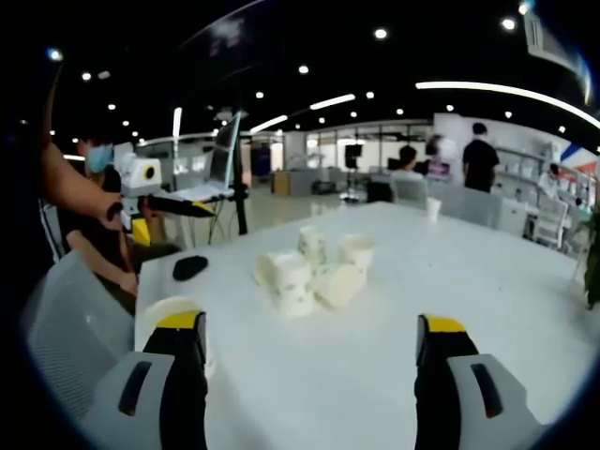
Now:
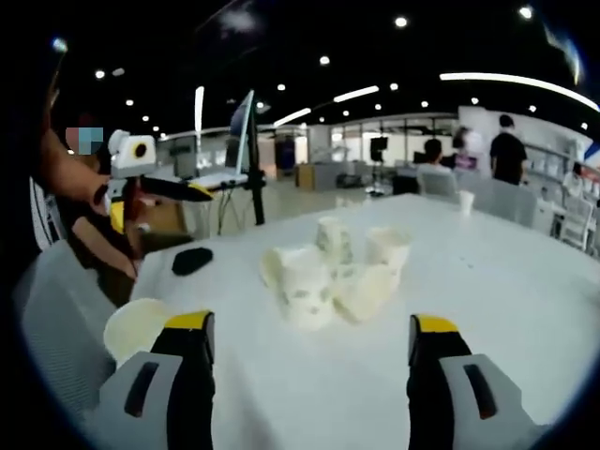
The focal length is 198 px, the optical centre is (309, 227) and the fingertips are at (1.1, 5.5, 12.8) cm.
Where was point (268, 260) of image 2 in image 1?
[261, 263]
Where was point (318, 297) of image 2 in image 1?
[303, 289]
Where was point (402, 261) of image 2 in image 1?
[367, 261]
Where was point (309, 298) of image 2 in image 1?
[296, 290]
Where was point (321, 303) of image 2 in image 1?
[305, 294]
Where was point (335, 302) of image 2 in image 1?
[315, 294]
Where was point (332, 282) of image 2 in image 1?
[313, 278]
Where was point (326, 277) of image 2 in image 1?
[309, 274]
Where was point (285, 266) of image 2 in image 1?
[277, 266]
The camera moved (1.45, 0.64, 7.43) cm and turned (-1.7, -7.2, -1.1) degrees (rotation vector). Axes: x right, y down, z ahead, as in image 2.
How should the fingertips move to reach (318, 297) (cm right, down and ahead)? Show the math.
Match in image 1: (303, 289)
Lens distortion: too large to triangulate
Depth by eye ≈ 20.6 cm
Right of the camera ≈ 1.0 cm
Down from the camera ≈ 7.6 cm
Offset = (right, down, depth) − fingertips = (1.0, 7.6, 20.6) − (1.1, 5.5, 12.8) = (-0.1, 2.1, 7.8) cm
Would closing now pinch that exact spot? no
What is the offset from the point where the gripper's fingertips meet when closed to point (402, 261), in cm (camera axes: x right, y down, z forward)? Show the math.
Match in image 1: (367, 261)
Lens distortion: small
Corrected for the turn = (367, 261) rotated by (1.7, 7.2, 1.1) degrees = (394, 258)
Parallax in x = 394 − 402 = -8 px, too small to triangulate
Depth by eye ≈ 24.5 cm
Right of the camera ≈ 12.6 cm
Down from the camera ≈ 4.5 cm
Offset = (right, down, depth) − fingertips = (12.6, 4.5, 24.5) − (1.1, 5.5, 12.8) = (11.5, -1.0, 11.7) cm
Would closing now pinch that exact spot? no
